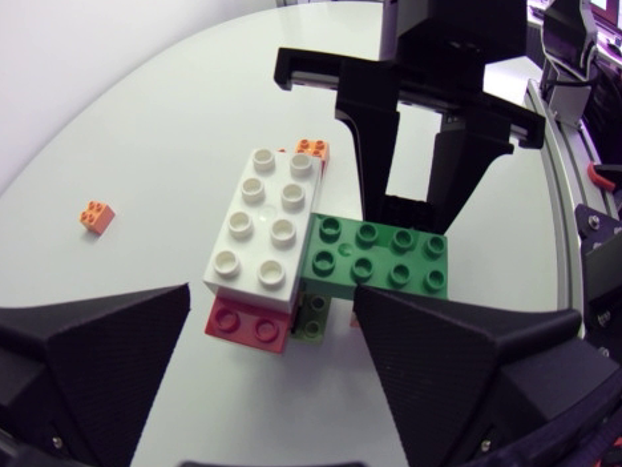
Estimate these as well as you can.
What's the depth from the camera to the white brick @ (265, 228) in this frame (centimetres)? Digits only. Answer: 10.8
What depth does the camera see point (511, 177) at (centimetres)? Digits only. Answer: 27.3
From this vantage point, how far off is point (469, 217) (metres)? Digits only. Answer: 0.251
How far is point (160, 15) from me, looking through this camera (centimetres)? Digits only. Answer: 61.3
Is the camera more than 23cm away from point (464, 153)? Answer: no
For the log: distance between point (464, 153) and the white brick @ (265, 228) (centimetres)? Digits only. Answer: 10.3
